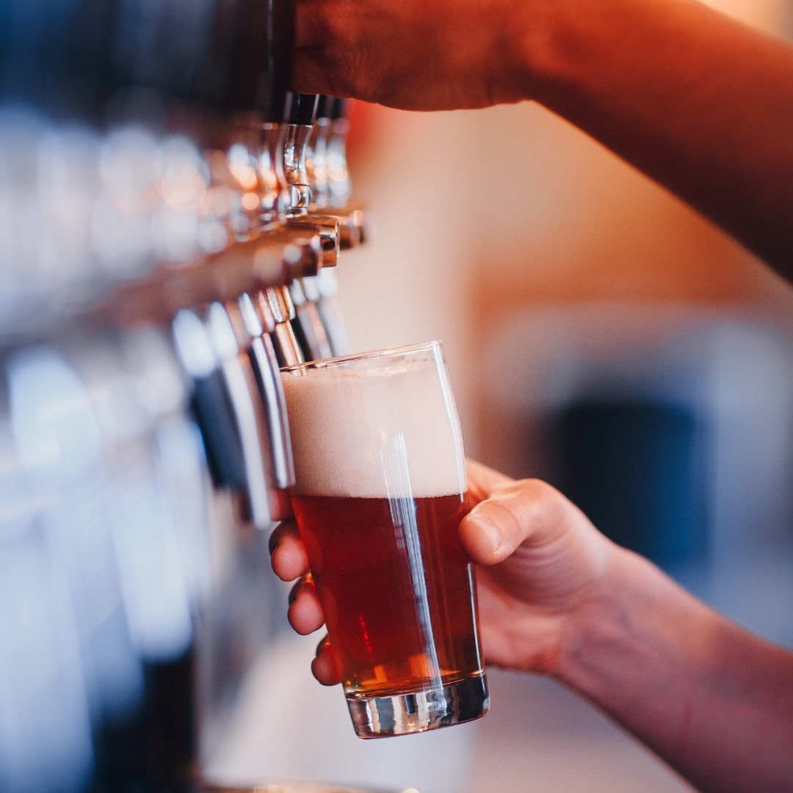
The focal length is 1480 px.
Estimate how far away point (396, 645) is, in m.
0.58
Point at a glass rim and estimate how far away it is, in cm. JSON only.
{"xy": [366, 356], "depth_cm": 58.4}
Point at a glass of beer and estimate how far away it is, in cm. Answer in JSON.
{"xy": [389, 535], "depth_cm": 57.4}
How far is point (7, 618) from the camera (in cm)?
43.6
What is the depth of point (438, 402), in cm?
59.6
